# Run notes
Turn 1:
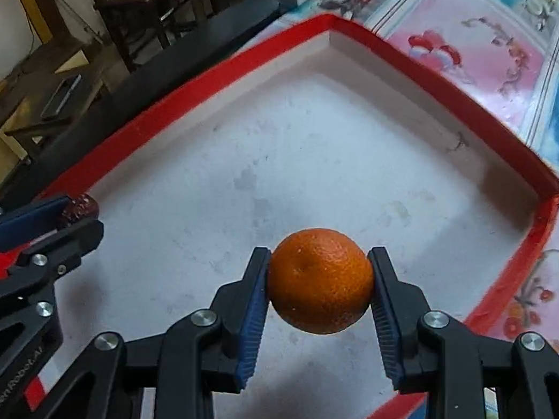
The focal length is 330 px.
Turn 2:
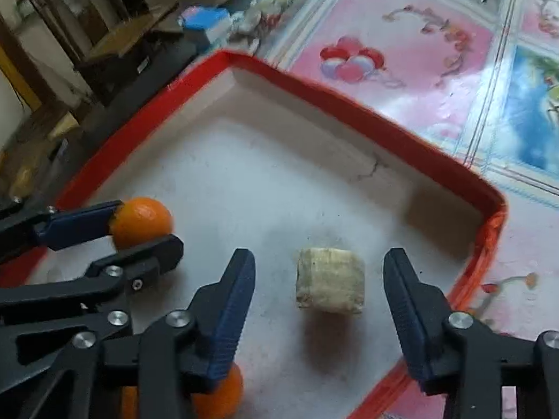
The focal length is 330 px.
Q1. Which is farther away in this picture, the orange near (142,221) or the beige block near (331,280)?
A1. the orange

